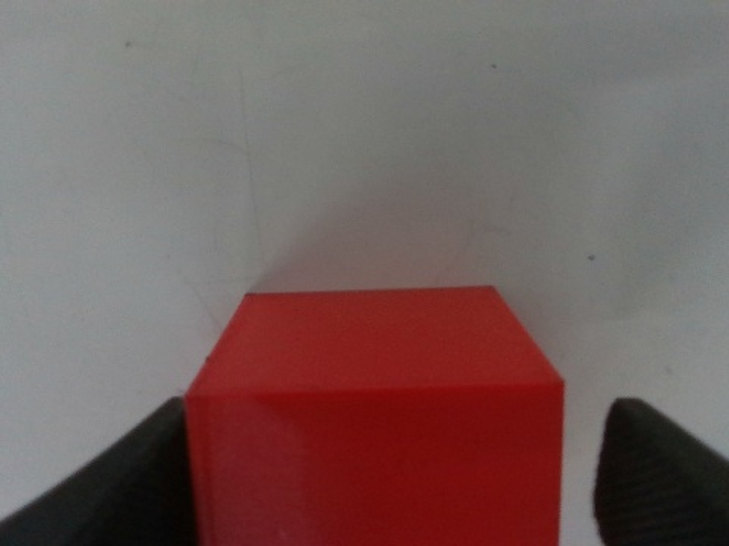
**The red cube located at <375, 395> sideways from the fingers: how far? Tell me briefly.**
Close to 0.4 cm to the left.

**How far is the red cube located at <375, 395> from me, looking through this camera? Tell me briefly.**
Roughly 8.6 cm.

